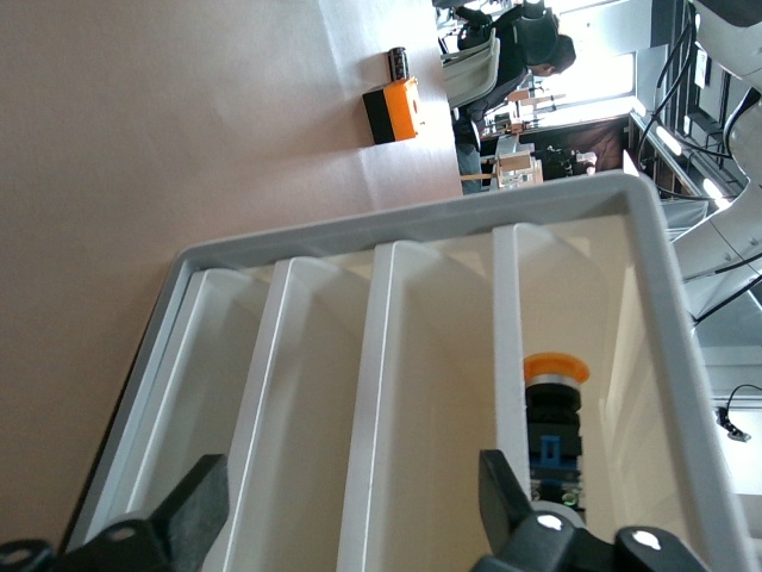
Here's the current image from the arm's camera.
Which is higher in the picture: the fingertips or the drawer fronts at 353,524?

The fingertips

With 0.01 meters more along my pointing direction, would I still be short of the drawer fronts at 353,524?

Yep

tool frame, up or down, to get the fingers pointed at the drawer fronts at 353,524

Down

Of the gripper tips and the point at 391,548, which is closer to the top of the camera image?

The gripper tips

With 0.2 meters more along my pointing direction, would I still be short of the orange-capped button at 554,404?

Nope

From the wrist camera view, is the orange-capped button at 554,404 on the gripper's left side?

Nope

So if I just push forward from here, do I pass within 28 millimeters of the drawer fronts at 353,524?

Nope

